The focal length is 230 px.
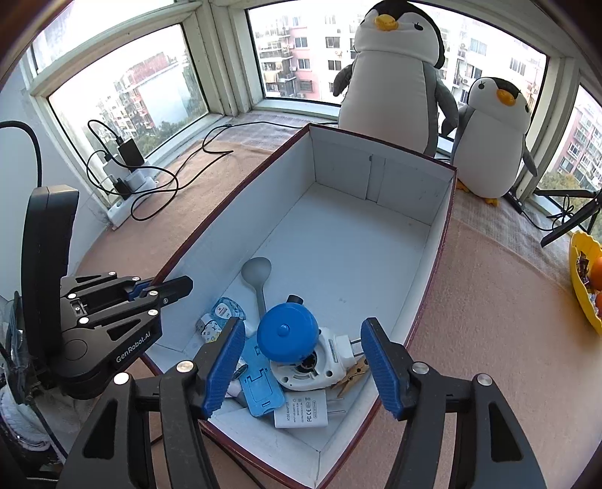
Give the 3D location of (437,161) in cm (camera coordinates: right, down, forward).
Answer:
(14.7, -10.9, 20.5)

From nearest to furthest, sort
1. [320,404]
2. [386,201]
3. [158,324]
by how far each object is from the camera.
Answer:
1. [158,324]
2. [320,404]
3. [386,201]

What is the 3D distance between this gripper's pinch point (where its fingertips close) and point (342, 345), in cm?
7.0

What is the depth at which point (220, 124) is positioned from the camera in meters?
0.508

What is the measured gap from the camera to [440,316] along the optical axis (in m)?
0.220

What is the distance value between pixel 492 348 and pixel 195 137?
0.707 metres

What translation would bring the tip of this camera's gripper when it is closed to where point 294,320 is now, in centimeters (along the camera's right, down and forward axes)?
(-0.7, 0.7, 4.0)

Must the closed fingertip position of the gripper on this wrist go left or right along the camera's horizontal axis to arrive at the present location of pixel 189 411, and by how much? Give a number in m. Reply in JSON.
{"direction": "left", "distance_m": 0.035}

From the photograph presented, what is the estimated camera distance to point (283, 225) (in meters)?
0.303

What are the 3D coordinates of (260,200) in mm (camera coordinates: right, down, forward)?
(-45, -66, 244)

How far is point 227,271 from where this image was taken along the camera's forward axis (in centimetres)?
24.8

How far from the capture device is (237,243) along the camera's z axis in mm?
244

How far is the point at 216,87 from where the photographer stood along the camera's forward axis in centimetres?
45.2

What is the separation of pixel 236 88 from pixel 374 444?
0.737m

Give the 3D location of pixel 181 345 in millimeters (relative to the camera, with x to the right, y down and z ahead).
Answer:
(-131, 92, 218)

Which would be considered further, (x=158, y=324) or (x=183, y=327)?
(x=183, y=327)

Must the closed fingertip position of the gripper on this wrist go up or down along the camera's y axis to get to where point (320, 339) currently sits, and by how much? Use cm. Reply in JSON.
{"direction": "down", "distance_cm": 2.4}

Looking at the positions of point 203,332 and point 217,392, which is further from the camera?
point 203,332

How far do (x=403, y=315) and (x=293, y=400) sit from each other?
0.407 ft

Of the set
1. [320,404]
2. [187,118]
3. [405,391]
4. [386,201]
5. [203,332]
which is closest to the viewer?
[405,391]

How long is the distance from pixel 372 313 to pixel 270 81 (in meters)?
0.607

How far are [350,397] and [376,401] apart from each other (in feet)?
0.321

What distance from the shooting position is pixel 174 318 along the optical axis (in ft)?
0.642

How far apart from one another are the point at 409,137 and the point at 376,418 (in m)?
0.373

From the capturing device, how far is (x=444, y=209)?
0.631 ft

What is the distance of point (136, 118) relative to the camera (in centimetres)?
36.2

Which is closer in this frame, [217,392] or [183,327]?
[217,392]
